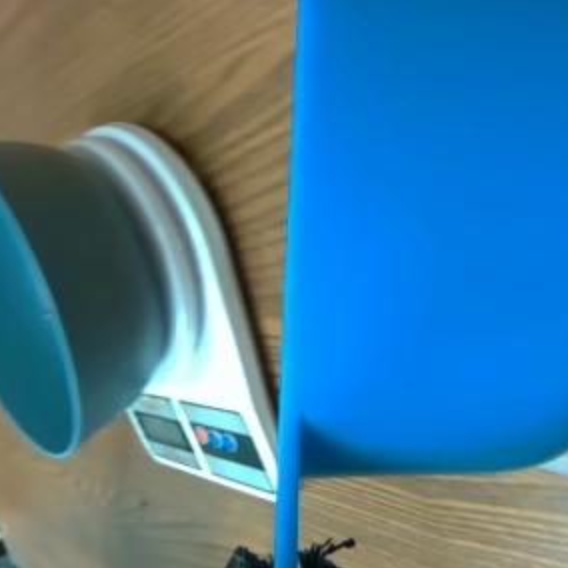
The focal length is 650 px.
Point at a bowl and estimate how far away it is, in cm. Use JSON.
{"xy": [31, 225], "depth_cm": 26.4}
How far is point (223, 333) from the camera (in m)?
0.333
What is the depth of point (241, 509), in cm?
43.3
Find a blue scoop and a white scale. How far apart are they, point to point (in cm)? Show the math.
Blue scoop: pixel (493, 135), depth ~ 8.7 cm
White scale: pixel (205, 421), depth ~ 38.3 cm
Gap across the image ~ 10.8 cm
Depth gap = 38.3 - 8.7 = 29.6 cm
Straight-line distance = sqrt(gap across the image**2 + depth gap**2) = sqrt(10.8**2 + 29.6**2) = 31.5 cm
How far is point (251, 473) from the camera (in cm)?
37.3
